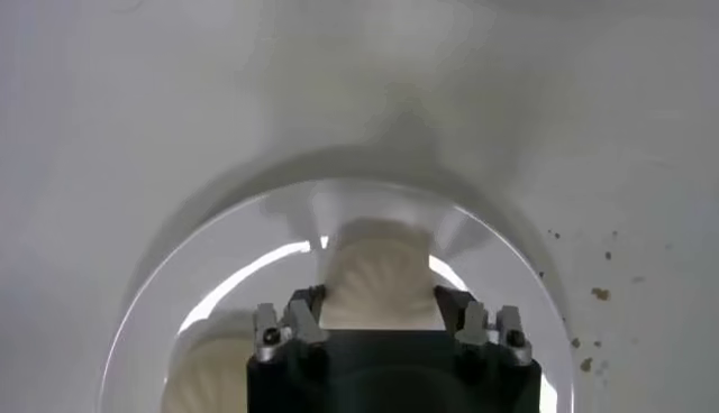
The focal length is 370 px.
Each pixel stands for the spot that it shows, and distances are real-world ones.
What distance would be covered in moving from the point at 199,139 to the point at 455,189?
0.18m

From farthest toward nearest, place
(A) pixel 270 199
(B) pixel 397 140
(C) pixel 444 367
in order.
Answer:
(B) pixel 397 140
(A) pixel 270 199
(C) pixel 444 367

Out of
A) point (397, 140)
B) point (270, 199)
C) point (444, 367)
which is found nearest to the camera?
point (444, 367)

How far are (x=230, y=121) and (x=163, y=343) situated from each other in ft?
0.50

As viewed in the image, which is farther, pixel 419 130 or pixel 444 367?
pixel 419 130

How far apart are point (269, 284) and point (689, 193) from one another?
319mm

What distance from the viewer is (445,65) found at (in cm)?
26.0

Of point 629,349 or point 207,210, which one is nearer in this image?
point 207,210

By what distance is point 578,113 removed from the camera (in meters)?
0.27

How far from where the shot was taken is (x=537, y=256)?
0.28 metres

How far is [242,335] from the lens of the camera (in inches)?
9.82

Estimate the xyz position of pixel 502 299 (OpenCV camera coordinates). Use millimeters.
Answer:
(99, 63, 264)

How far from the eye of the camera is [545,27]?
26.2 centimetres

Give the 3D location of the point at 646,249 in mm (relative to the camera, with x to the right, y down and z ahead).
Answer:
(215, 30, 281)

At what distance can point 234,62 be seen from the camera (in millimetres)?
250

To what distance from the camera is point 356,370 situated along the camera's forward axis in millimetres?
137

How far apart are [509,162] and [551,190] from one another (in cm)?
3.8

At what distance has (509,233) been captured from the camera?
27.2 cm

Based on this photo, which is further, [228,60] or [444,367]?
[228,60]

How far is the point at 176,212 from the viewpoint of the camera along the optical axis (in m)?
0.26

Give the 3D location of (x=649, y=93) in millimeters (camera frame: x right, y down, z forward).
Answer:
(211, -86, 272)

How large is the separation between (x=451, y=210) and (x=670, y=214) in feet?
0.59

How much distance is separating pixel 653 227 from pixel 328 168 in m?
0.25
